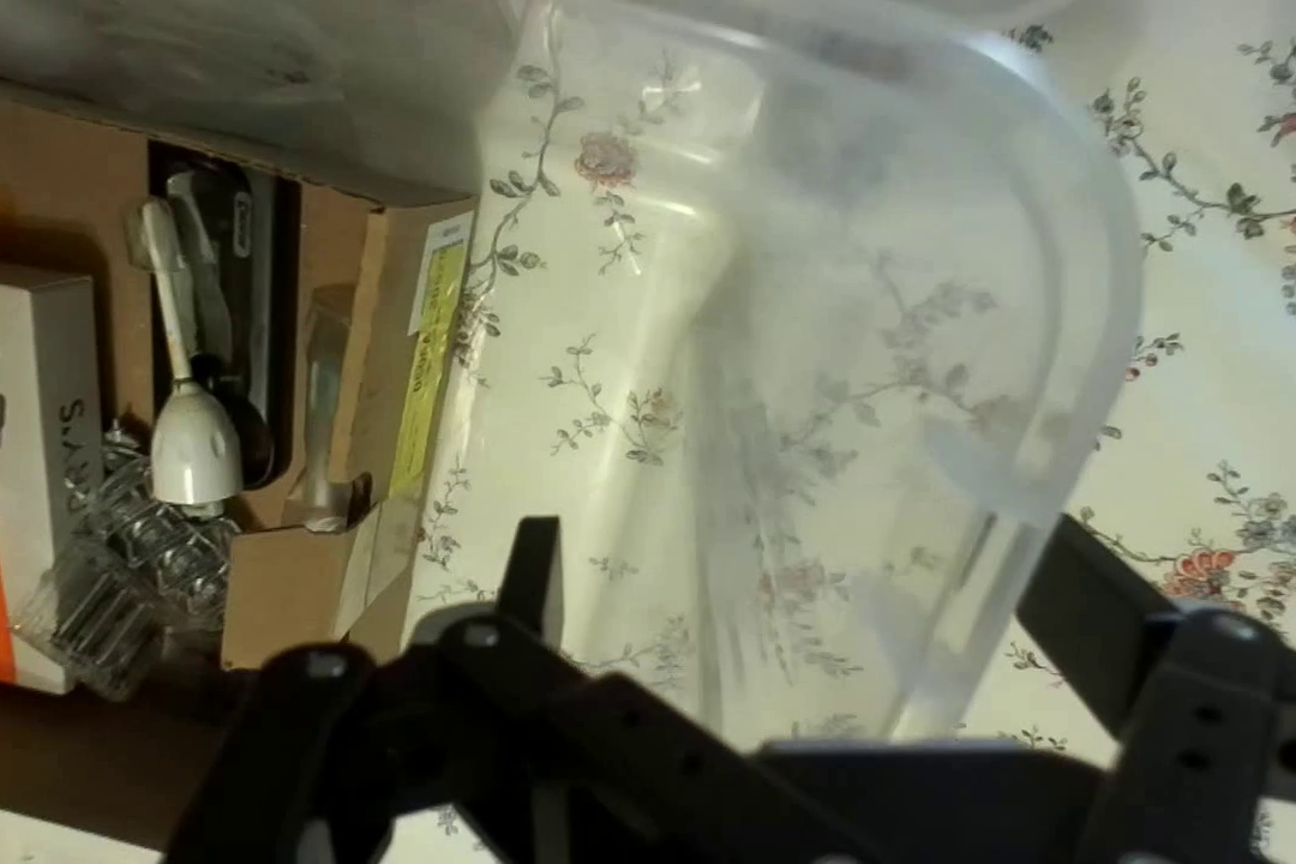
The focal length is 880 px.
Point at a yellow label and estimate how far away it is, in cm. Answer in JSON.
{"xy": [448, 235], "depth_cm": 33.2}
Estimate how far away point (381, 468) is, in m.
0.34
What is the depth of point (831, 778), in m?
0.09
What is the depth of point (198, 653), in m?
0.43
